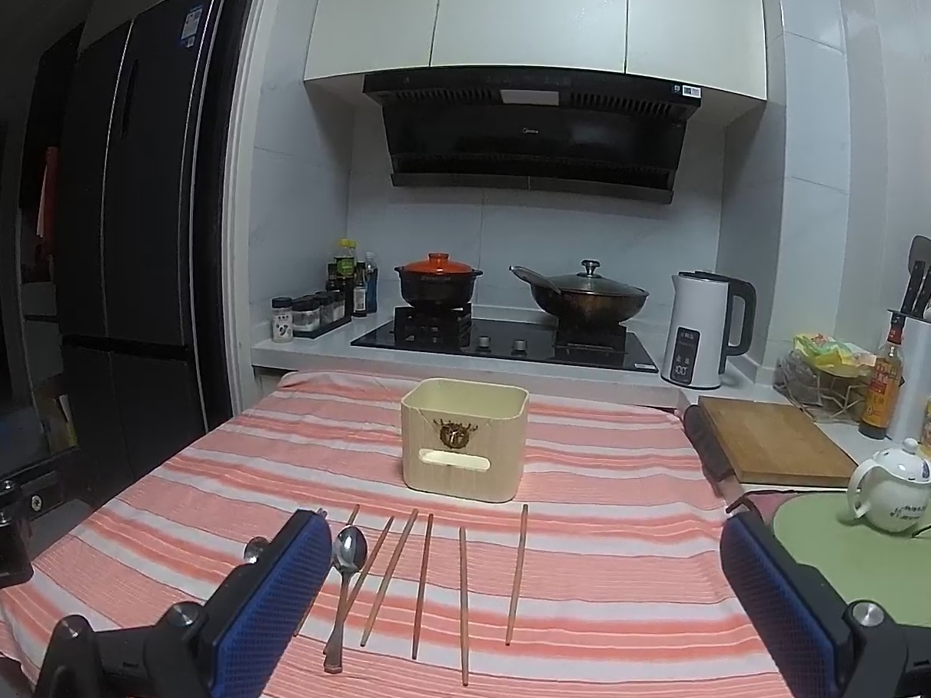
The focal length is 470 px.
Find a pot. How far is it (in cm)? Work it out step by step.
Pixel: (585, 297)
Edges: (532, 297), (644, 290)
Apparent size = √((644 − 532)² + (297 − 290)²) = 112 px
Physical size ≈ 29.4 cm
Depth = focal length × physical size ÷ apparent size = 470 × 29.4 ÷ 112 = 123.4 cm
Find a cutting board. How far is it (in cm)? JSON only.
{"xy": [773, 443], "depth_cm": 66.3}
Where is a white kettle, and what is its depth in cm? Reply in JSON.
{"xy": [888, 487], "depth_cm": 41.0}
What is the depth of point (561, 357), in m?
1.14
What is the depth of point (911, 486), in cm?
39.1
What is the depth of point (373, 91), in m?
1.05
